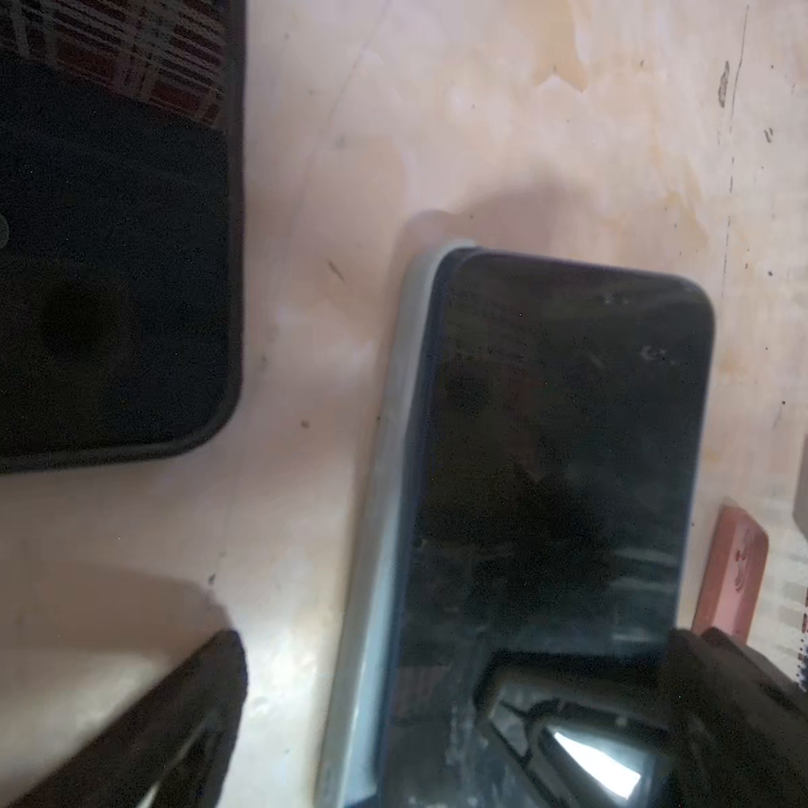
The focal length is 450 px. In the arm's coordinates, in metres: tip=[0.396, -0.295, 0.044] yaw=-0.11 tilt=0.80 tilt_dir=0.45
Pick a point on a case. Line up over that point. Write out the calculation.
Case: at (390, 455)
Spot straight below the gripper: (383, 615)
Offset right in the picture ≈ 0.007 m
Offset up in the picture ≈ 0.035 m
Picture right, in the arm's axes = (cos(yaw), sin(yaw)) = (cos(-0.11), sin(-0.11)) = (0.994, -0.110)
Picture up, in the arm's axes = (-sin(yaw), cos(yaw)) = (0.110, 0.994)
Move = offset right × picture right + offset up × picture up = 0.007 × (0.994, -0.110) + 0.035 × (0.110, 0.994) = (0.011, 0.034) m
New position = tip + move = (0.396, -0.295) + (0.011, 0.034) = (0.407, -0.261) m
Length of the move = √(0.011² + 0.034²) = 0.036 m
Already lined up (within 0.02 m)? 0.036 ≥ 0.02, so no
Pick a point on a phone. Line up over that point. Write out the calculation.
Phone: at (552, 455)
Spot straight below the gripper: (383, 615)
Offset right in the picture ≈ 0.035 m
Offset up in the picture ≈ 0.036 m
Picture right, in the arm's axes = (cos(yaw), sin(yaw)) = (cos(-0.11), sin(-0.11)) = (0.994, -0.110)
Picture up, in the arm's axes = (-sin(yaw), cos(yaw)) = (0.110, 0.994)
Move = offset right × picture right + offset up × picture up = 0.035 × (0.994, -0.110) + 0.036 × (0.110, 0.994) = (0.039, 0.032) m
New position = tip + move = (0.396, -0.295) + (0.039, 0.032) = (0.435, -0.263) m
Length of the move = √(0.039² + 0.032²) = 0.050 m
Already lined up (within 0.02 m)? 0.050 ≥ 0.02, so no
